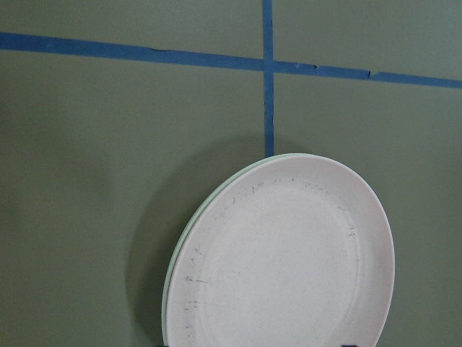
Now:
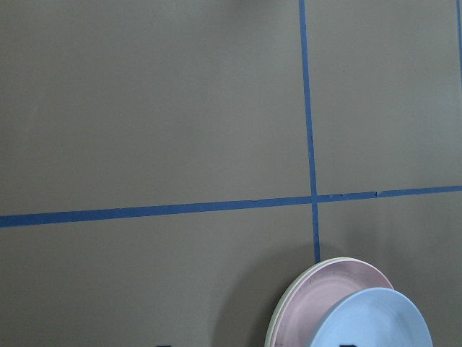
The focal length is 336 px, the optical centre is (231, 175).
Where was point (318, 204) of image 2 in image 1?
[275, 74]
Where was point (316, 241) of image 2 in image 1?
[268, 133]
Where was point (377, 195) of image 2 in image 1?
[369, 76]
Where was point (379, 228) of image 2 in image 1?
[369, 126]
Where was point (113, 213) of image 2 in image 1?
out of view
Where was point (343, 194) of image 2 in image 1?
[317, 66]
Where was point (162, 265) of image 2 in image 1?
out of view
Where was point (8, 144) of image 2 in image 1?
out of view
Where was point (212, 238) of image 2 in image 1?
[74, 104]
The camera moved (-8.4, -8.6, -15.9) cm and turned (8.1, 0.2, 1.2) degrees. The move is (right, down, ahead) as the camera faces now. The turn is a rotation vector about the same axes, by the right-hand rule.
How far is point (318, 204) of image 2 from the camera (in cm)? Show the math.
Match in image 1: (275, 74)
Lens distortion: small
With the camera's turn undone = (275, 74) rotated by (-8.1, -0.2, -1.2) degrees = (271, 123)
Disparity in y = 123 - 204 = -81 px
Pixels from centre = 123 - 175 = -52 px
Depth = (focal length * move down - pixels from centre * move ahead) / disparity = (336 * (-8.6) - (-52) * (-15.9)) / (-81) = (-2889.6 - 826.8) / (-81) = -3716.4 / (-81) = 45.9 cm
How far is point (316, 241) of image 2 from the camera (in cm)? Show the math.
Match in image 1: (268, 133)
Lens distortion: small
With the camera's turn undone = (268, 133) rotated by (-8.1, -0.2, -1.2) degrees = (266, 180)
Disparity in y = 180 - 241 = -61 px
Pixels from centre = 180 - 175 = 5 px
Depth = (focal length * move down - pixels from centre * move ahead) / disparity = (336 * (-8.6) - 5 * (-15.9)) / (-61) = (-2889.6 - (-79.5)) / (-61) = -2810.1 / (-61) = 46.1 cm
